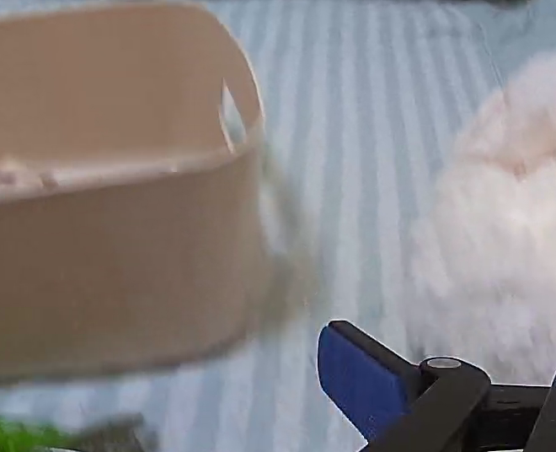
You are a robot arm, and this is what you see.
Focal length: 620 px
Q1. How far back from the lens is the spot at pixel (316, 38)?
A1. 0.579 m

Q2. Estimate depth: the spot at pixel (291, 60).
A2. 0.542 m

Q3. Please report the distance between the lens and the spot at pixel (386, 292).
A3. 0.332 m

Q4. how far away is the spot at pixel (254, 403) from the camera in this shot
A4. 0.278 m

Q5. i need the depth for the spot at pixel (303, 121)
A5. 0.463 m

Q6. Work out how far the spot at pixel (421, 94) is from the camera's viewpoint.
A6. 0.505 m

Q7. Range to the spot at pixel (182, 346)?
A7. 0.284 m

